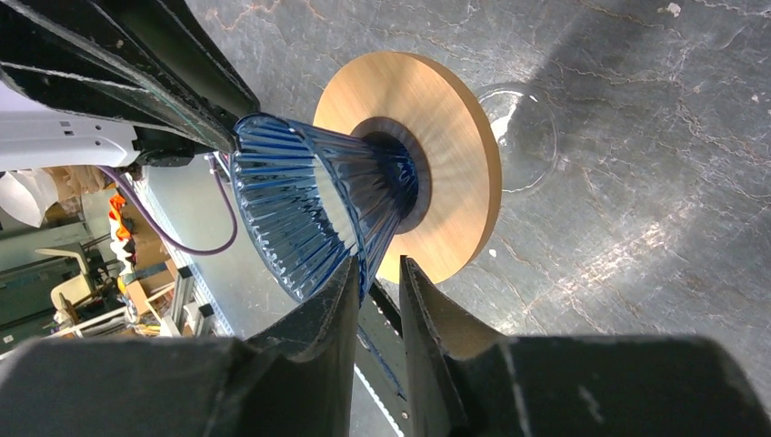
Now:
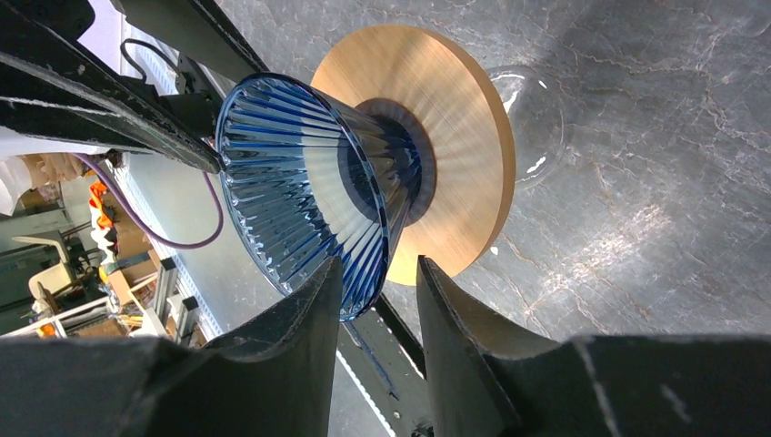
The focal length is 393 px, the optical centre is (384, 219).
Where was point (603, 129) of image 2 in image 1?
[588, 136]
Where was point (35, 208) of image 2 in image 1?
[57, 222]
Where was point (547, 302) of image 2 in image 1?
[544, 301]
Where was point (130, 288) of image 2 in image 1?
[147, 298]
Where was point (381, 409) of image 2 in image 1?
[390, 410]
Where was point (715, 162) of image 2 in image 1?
[691, 165]
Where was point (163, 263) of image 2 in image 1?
[180, 272]
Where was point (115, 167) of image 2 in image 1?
[134, 179]
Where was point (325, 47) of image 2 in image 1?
[331, 64]
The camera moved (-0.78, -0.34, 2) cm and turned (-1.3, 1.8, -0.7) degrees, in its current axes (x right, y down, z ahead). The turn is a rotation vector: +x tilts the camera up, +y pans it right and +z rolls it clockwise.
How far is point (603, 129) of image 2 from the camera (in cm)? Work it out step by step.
Same point in image 1: (588, 136)
Lens distortion: small
With the camera's turn undone = (588, 136) rotated by (1.3, -1.8, 0.7) degrees = (575, 130)
Parallax in x = 575 - 603 = -28 px
Pixels from centre = 575 - 384 = 191 px
Depth = (focal length * move right - pixels from centre * move ahead) / parallax = (393 * (-0.78) - 191 * 2) / (-28) = (-306.54 - 382) / (-28) = -688.54 / (-28) = 24.6 cm
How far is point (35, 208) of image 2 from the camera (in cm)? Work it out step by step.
Same point in image 1: (57, 222)
Lens distortion: small
With the camera's turn undone = (57, 222) rotated by (1.3, -1.8, 0.7) degrees = (36, 209)
Parallax in x = 36 - 35 = 1 px, too small to triangulate
Depth by eye: about 472.7 cm
